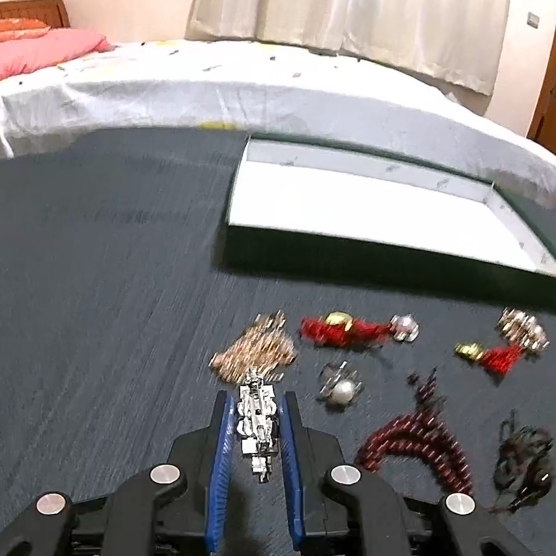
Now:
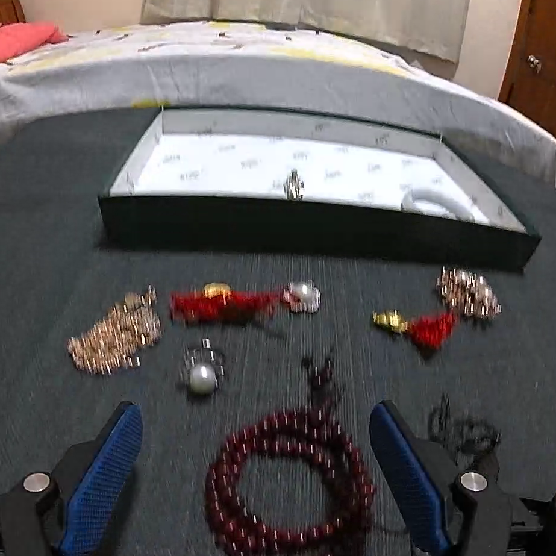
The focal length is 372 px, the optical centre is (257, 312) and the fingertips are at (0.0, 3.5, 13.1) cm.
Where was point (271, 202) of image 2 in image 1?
[378, 245]
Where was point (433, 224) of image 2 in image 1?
[495, 270]
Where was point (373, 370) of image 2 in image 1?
[458, 389]
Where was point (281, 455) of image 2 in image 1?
[402, 453]
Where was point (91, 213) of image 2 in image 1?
[201, 235]
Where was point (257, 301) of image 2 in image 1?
[372, 329]
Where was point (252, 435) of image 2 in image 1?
[383, 437]
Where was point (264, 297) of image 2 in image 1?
[376, 327]
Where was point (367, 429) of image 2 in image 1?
[459, 434]
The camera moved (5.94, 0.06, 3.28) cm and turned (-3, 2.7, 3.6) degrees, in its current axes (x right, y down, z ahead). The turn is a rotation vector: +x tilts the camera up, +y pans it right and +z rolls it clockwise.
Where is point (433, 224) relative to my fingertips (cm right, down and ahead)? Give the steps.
In image 1: (495, 270)
Lens distortion: too large to triangulate
Estimated depth ≈ 22.1 cm
Right of the camera ≈ 11.6 cm
Down from the camera ≈ -5.8 cm
From the fingertips = (right, down, depth) − fingertips = (11.6, -5.8, 22.1) − (0.0, 3.5, 13.1) = (11.6, -9.3, 9.0) cm
Between the fingers? no
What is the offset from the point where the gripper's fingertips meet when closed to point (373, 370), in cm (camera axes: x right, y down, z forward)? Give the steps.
In image 1: (458, 389)
Lens distortion: too large to triangulate
Estimated depth ≈ 17.4 cm
Right of the camera ≈ 5.7 cm
Down from the camera ≈ 2.8 cm
From the fingertips = (right, down, depth) − fingertips = (5.7, 2.8, 17.4) − (0.0, 3.5, 13.1) = (5.7, -0.7, 4.3) cm
Between the fingers? no
